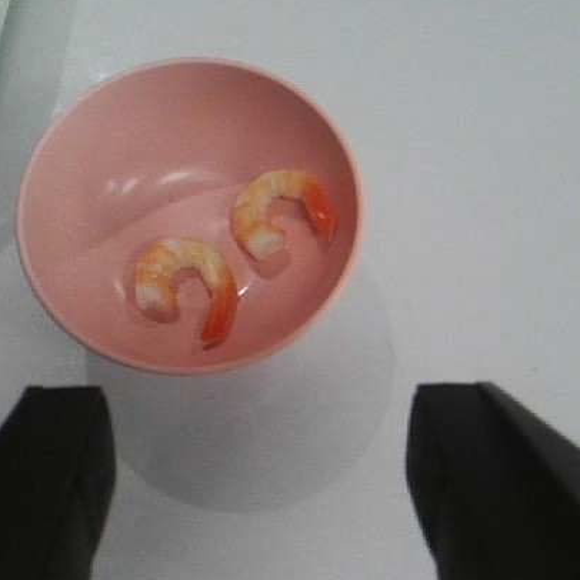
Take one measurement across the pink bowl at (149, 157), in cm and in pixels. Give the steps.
True size: about 13.4 cm
Edge pixels: (17, 216), (362, 216)
Size in the image = 362 - 17 = 345 px
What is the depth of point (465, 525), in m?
0.088
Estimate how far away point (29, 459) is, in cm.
9.1
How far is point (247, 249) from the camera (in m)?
0.316
